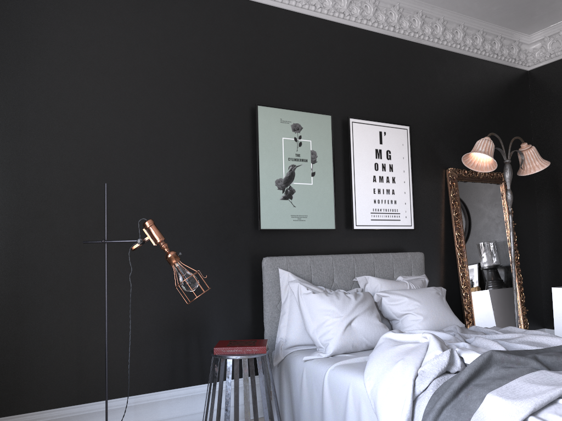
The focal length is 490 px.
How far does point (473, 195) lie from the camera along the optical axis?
17.6 ft

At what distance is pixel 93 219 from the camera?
3467 millimetres

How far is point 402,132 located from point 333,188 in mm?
1066

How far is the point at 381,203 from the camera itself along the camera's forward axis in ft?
15.5

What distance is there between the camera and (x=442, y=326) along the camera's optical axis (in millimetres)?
3923

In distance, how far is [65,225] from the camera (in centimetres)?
337

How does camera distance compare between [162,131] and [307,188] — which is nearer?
[162,131]

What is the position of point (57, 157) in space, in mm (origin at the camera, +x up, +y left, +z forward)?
(439, 1553, 3378)

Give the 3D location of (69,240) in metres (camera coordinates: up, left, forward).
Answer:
(-0.14, 1.47, 3.38)

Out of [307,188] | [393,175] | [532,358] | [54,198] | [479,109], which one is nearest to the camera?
[532,358]

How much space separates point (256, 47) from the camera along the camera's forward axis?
13.8 feet

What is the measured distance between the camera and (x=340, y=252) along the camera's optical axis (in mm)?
4499

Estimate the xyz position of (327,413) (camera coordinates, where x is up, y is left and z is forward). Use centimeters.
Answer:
(-125, -30, 314)

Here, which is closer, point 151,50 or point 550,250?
point 151,50

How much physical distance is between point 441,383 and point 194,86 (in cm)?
283

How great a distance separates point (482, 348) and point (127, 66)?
3158 millimetres

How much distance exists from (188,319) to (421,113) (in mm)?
3217

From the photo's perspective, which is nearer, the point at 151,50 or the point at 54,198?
the point at 54,198

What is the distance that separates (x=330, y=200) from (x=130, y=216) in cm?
177

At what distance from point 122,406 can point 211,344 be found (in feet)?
2.51

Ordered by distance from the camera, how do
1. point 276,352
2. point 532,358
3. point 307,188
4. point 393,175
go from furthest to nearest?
point 393,175 > point 307,188 > point 276,352 > point 532,358

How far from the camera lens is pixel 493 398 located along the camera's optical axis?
212 cm

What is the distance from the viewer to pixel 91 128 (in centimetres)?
350
